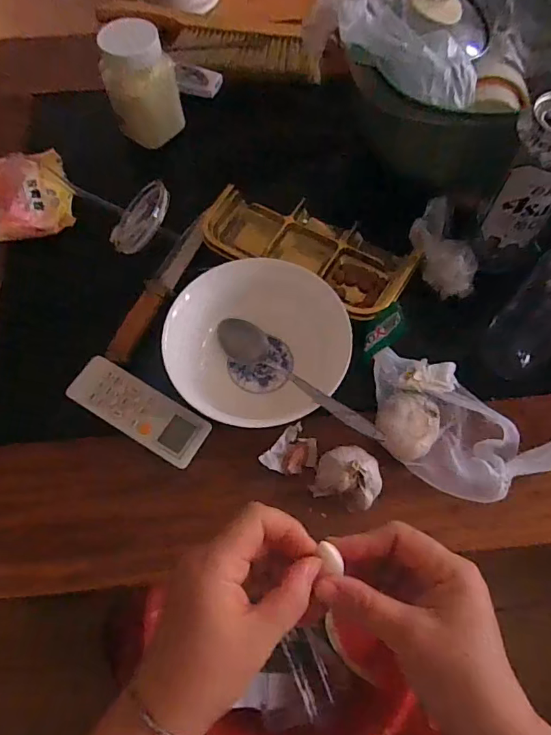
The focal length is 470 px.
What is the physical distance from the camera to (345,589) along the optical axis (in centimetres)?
27.2

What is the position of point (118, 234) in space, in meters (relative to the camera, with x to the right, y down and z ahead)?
(-0.168, -0.142, 0.508)

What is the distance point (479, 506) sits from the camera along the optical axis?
40.4cm

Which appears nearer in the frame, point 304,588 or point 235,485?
point 304,588

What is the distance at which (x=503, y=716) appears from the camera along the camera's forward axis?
23.4 cm

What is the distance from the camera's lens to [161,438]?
41.9cm

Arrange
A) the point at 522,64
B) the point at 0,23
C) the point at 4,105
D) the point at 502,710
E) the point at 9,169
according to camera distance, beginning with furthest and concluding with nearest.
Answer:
the point at 0,23
the point at 4,105
the point at 9,169
the point at 522,64
the point at 502,710

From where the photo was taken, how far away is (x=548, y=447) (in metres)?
0.401

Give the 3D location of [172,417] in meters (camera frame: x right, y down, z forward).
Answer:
(-0.093, 0.045, 0.426)

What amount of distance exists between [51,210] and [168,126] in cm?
17.3

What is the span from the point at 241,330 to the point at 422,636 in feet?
0.968

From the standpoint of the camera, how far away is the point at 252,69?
0.631 m

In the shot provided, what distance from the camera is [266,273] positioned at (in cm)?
45.3

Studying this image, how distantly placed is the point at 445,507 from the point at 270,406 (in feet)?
0.568

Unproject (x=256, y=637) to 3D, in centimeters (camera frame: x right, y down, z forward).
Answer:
(-1.0, 14.2, 24.9)

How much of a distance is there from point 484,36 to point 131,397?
513mm

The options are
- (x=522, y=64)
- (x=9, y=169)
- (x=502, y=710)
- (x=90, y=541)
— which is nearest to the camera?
(x=502, y=710)

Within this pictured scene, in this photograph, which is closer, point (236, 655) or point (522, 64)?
point (236, 655)

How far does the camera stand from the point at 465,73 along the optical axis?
42.6 centimetres

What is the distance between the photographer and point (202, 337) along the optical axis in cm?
43.8

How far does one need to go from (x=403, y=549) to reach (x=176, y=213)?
58.2cm

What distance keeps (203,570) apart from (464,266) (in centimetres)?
35.7

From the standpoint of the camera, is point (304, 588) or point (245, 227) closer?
point (304, 588)
